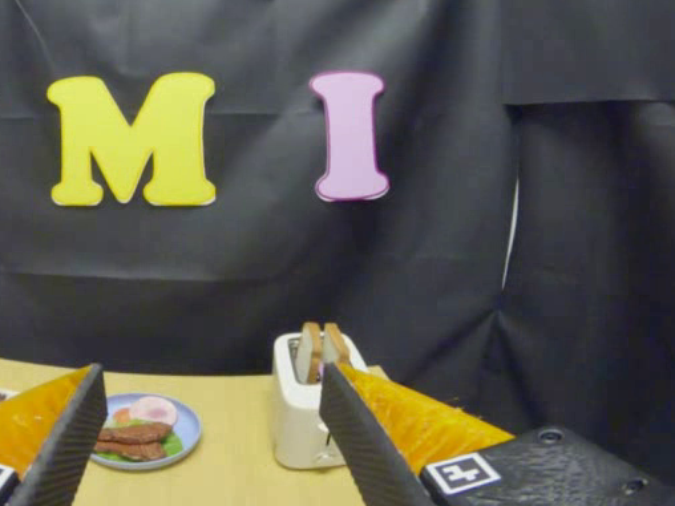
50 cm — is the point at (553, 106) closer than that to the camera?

No

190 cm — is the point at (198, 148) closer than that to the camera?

Yes

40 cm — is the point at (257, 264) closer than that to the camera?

No

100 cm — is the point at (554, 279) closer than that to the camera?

Yes

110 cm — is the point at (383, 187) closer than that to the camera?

Yes

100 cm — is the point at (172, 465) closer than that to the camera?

Yes

